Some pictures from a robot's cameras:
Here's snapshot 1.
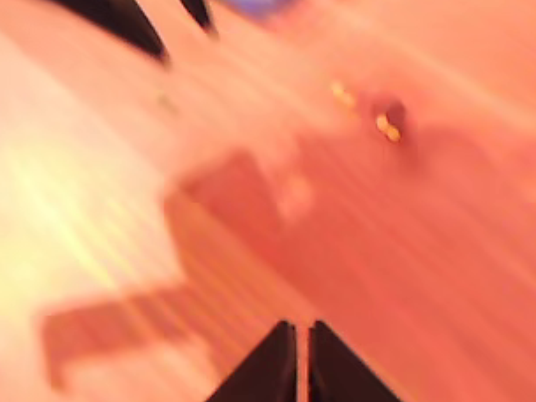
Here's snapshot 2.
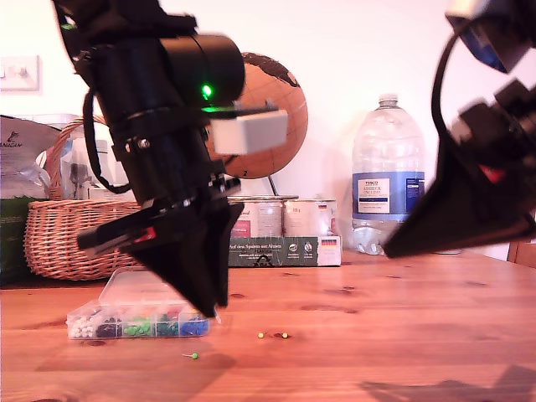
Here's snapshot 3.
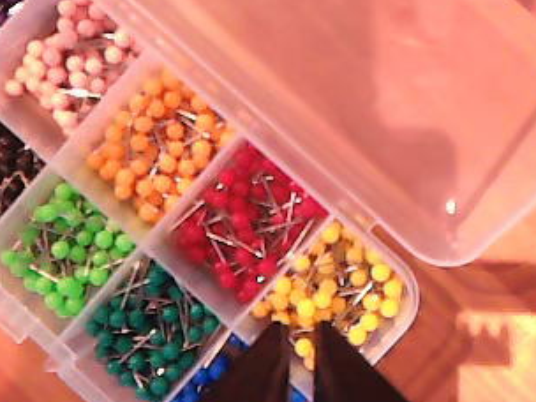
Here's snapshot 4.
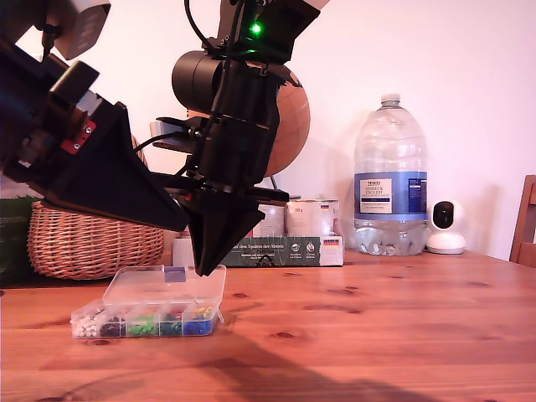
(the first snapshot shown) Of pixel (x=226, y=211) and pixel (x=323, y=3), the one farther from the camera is pixel (x=323, y=3).
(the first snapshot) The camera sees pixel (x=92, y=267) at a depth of 25.2cm.
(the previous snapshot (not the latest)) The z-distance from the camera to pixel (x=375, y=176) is 17.3cm.
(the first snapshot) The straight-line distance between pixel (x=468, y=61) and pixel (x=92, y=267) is 14.0cm.
